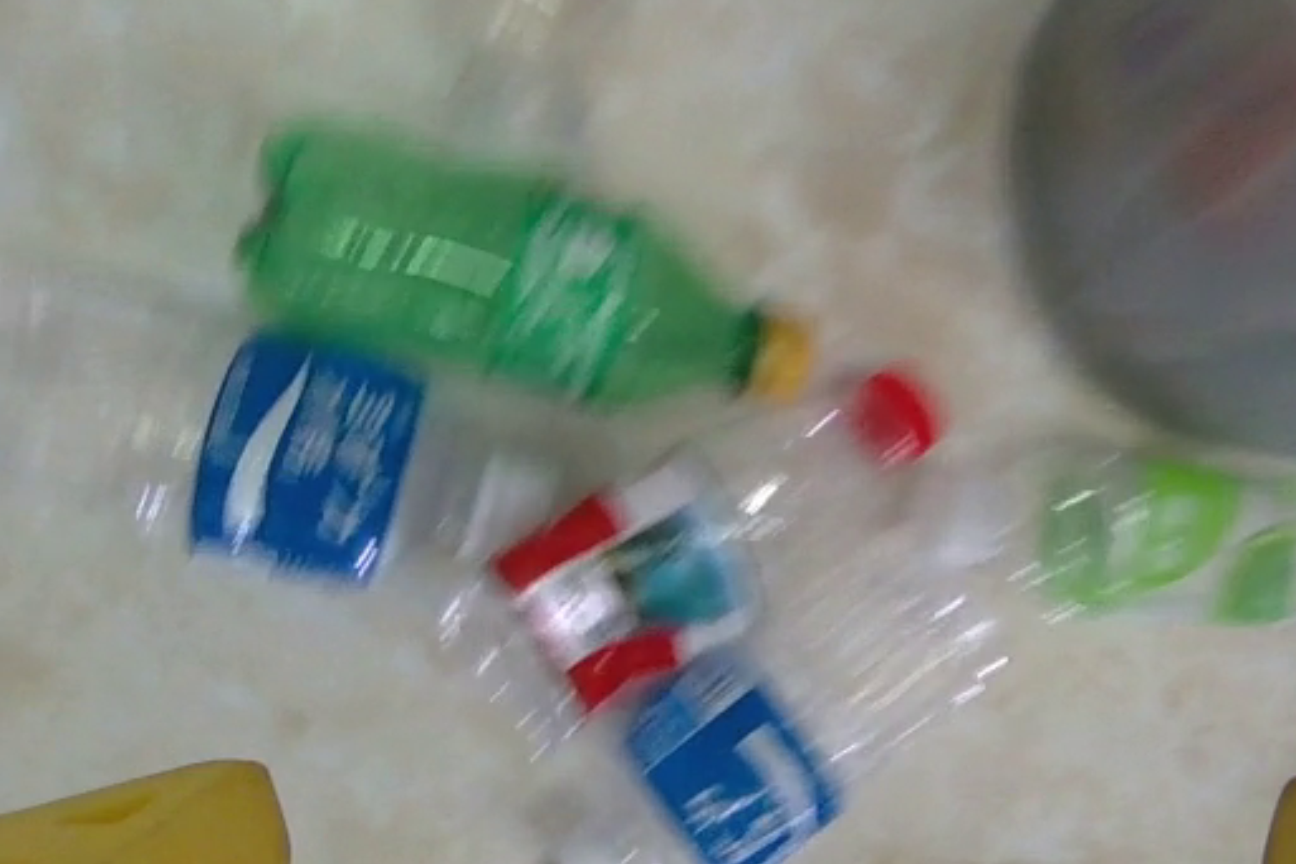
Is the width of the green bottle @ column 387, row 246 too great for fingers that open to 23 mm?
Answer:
Yes.
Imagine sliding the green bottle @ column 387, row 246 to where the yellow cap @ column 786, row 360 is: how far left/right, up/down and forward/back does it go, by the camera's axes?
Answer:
103 mm to the right / 24 mm down / 50 mm forward.
